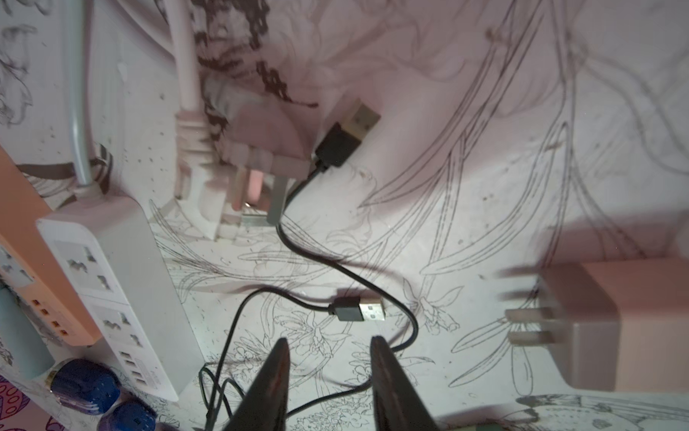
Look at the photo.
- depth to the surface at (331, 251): 0.141 metres.
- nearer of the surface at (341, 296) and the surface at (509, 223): The surface at (509, 223).
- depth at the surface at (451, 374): 0.161 metres.
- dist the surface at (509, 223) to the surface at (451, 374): 0.099 metres.
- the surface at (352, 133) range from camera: 0.101 metres.
